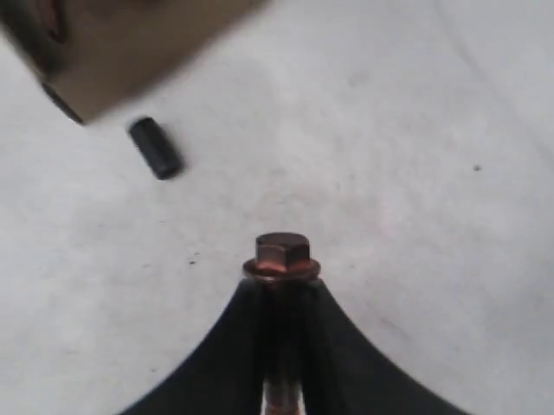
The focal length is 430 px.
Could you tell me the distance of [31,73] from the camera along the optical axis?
0.670ft

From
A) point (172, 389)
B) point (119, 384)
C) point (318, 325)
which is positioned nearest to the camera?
point (172, 389)

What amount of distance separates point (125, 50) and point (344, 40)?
106 mm

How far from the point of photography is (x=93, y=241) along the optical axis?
20.0 cm

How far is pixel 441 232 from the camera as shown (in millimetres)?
211

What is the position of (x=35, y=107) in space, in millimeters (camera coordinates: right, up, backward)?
(-113, 38, -202)

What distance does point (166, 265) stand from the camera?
202mm

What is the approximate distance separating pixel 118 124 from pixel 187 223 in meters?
0.06

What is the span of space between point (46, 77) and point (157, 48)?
5.2 cm

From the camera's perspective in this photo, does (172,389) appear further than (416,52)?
No

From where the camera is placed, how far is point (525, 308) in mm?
211

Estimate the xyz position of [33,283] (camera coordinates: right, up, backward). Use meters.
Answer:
(-0.112, -0.043, -0.198)

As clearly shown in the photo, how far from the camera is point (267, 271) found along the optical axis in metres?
0.10

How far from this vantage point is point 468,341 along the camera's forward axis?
0.21 metres

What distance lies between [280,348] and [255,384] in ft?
0.07

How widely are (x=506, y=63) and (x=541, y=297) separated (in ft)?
0.39

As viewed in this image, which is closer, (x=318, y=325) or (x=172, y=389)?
(x=172, y=389)

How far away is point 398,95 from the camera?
0.703 feet

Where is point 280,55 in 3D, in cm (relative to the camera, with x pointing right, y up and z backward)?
(0.1, 6.6, -21.2)

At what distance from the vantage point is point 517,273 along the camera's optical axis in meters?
0.21

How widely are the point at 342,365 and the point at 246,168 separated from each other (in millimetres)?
141

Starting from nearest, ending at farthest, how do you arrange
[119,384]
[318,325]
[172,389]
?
[172,389] < [318,325] < [119,384]

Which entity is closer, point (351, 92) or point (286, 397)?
point (286, 397)
